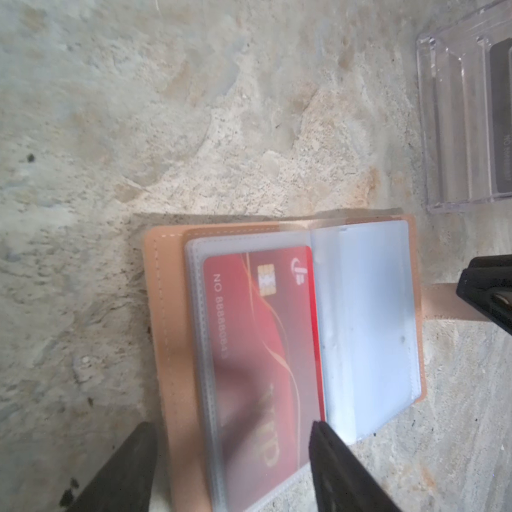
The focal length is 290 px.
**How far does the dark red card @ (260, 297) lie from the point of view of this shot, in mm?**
103 mm

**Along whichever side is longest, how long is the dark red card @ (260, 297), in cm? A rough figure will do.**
8 cm

